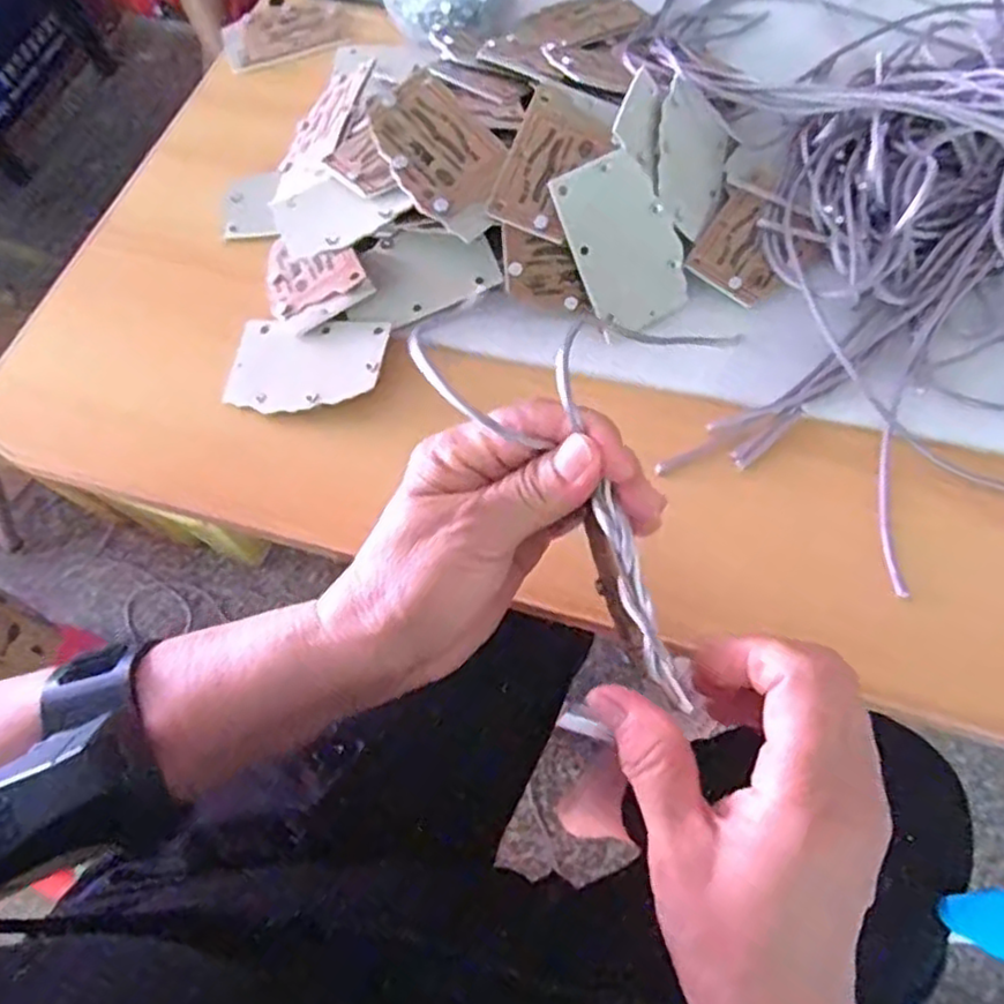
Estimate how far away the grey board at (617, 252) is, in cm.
39.0
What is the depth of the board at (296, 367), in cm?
40.5
